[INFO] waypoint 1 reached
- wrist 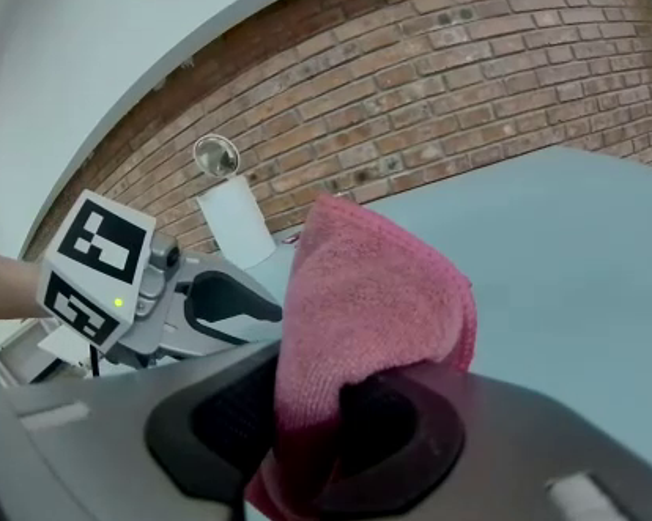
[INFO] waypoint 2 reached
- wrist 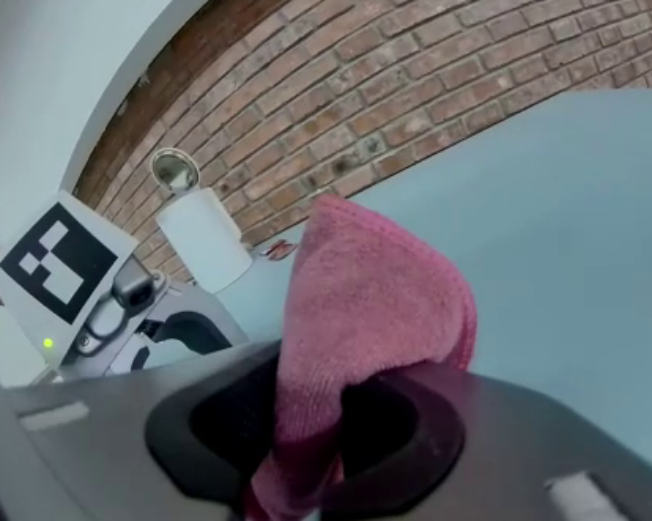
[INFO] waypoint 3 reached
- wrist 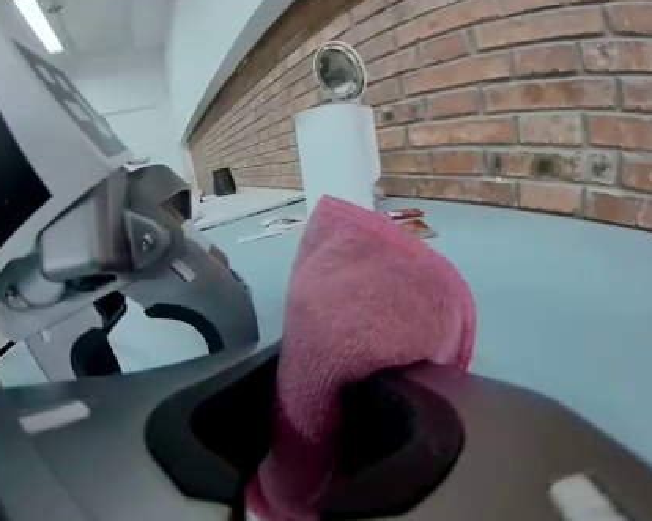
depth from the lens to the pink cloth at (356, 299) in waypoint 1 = 3.5 inches
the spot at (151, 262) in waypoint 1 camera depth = 6.0 inches
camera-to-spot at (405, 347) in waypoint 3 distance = 3.3 inches
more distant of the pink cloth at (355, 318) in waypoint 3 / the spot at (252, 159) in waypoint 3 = the spot at (252, 159) in waypoint 3
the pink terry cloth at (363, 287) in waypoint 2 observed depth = 3.7 inches
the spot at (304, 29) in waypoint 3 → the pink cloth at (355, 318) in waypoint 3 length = 35.0 inches
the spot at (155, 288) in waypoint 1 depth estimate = 5.9 inches
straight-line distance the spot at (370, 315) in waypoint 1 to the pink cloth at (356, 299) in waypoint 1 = 0.3 inches
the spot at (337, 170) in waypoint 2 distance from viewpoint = 22.3 inches
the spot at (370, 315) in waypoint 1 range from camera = 3.3 inches
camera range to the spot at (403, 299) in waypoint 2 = 3.5 inches
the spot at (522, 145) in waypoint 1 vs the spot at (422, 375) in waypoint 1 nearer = the spot at (422, 375) in waypoint 1
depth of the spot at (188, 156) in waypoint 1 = 28.2 inches
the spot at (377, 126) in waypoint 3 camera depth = 20.9 inches
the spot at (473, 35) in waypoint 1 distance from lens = 16.3 inches
